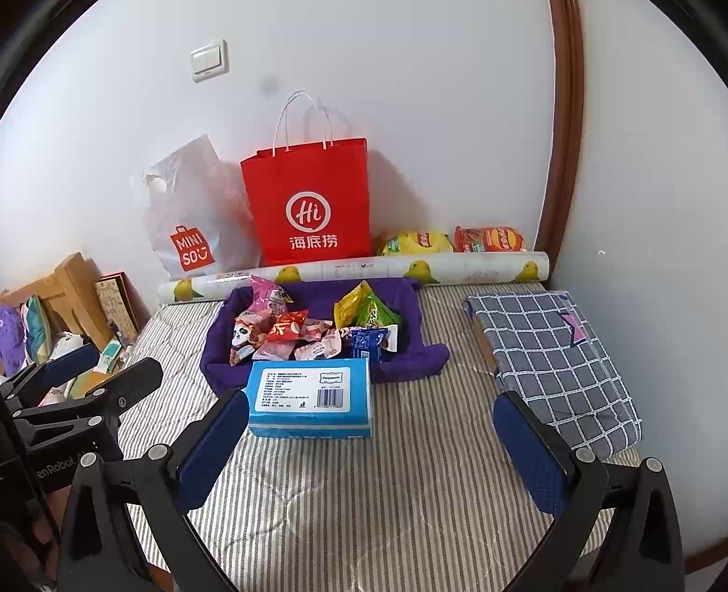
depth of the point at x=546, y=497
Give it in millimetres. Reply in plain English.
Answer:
Looking through the camera, the point at x=546, y=497 is about 56 mm away.
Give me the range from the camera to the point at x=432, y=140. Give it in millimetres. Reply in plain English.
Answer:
The point at x=432, y=140 is at a depth of 546 mm.
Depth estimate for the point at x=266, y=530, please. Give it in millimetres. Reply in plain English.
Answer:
Measured from the camera, the point at x=266, y=530 is 229 mm away.
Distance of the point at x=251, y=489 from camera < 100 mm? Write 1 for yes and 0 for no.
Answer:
0
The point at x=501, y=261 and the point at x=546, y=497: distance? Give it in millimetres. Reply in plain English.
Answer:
The real-world distance between the point at x=501, y=261 and the point at x=546, y=497 is approximately 546 mm.
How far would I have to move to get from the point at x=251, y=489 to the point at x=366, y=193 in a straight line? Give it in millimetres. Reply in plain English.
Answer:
The point at x=251, y=489 and the point at x=366, y=193 are 493 mm apart.
